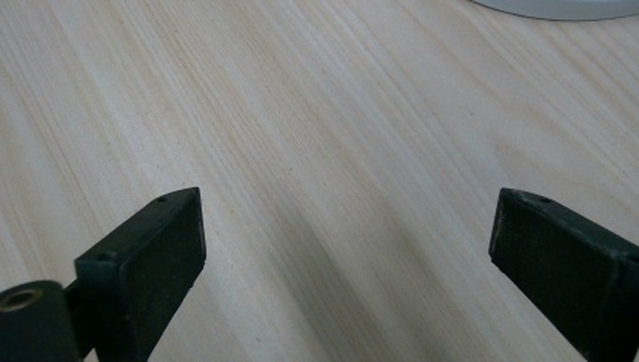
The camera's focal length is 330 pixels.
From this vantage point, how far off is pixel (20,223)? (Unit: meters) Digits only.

0.144

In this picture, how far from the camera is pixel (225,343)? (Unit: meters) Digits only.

0.130

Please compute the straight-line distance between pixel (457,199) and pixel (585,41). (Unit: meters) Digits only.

0.093

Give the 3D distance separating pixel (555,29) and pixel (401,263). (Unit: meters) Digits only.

0.126

